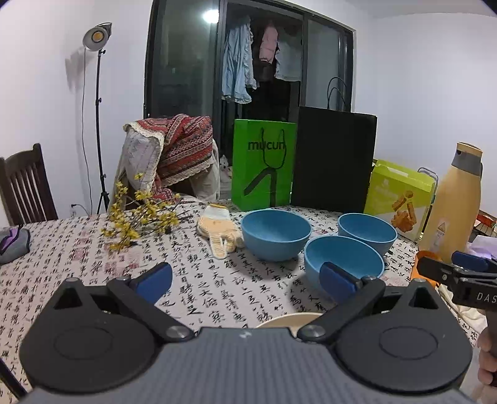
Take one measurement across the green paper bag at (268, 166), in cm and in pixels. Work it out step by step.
Real span ~ 19.6 cm
Endpoints: (232, 164), (293, 168)
Apparent span = sqrt((293 - 232)**2 + (168 - 164)**2) = 61 px
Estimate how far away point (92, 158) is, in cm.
148.6
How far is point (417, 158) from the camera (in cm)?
217.9
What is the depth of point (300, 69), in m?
2.756
